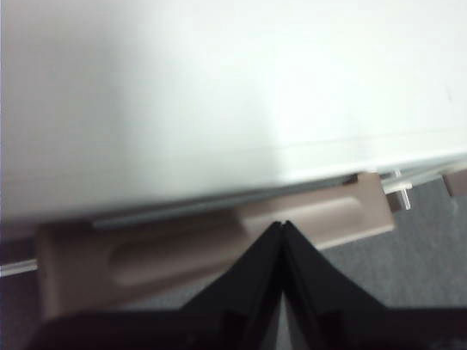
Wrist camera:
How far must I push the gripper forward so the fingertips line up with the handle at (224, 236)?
The handle at (224, 236): 1.6cm.
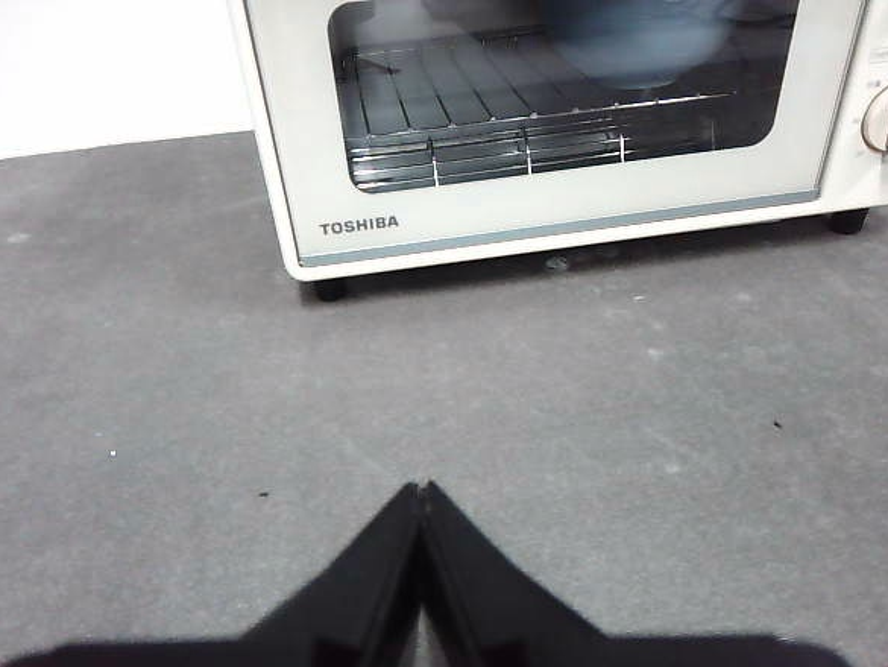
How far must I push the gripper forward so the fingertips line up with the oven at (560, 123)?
The oven at (560, 123): 26.4cm.
